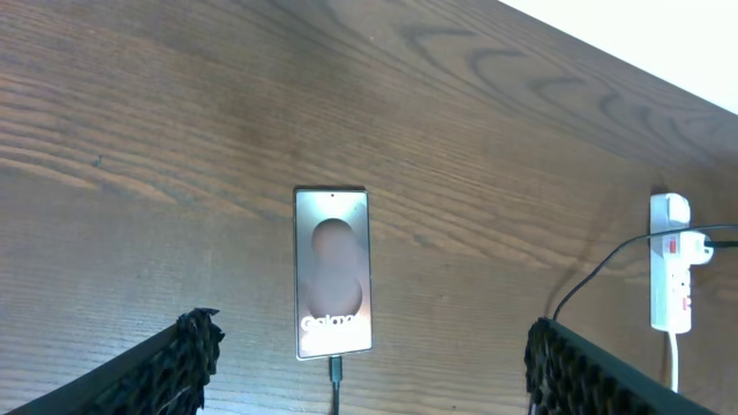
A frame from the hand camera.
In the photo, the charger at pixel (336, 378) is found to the left of the gripper.
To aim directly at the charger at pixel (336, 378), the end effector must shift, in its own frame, down.
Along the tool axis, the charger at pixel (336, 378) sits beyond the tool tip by 7.3 inches.
